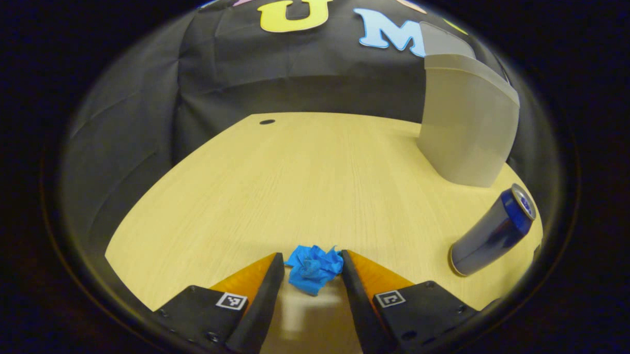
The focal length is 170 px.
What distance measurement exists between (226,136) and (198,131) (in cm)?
52.3

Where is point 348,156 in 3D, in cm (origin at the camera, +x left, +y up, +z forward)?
(-7.0, 4.8, 33.5)

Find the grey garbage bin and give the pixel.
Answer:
(464, 131)

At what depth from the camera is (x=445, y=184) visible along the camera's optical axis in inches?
10.27

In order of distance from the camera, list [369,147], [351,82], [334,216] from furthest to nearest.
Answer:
[351,82], [369,147], [334,216]

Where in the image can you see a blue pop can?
(491, 233)

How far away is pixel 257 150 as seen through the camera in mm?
365

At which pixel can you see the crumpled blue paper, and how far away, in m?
(314,267), 0.117 m

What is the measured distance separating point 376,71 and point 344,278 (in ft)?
2.432

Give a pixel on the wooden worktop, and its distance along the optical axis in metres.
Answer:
[299, 174], 0.283 metres

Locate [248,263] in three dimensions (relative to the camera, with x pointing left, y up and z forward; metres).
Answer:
(0.072, -0.105, 0.145)

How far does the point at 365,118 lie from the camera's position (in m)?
0.605

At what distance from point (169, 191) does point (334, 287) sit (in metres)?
0.350

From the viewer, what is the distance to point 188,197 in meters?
0.230

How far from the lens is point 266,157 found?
0.334 meters

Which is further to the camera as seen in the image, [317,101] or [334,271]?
[317,101]

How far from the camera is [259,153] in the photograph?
0.349 meters

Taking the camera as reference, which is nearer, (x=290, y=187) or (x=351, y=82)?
(x=290, y=187)

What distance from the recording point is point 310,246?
0.168 meters

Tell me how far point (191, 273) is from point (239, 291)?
119 mm

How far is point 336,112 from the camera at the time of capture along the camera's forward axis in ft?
2.232
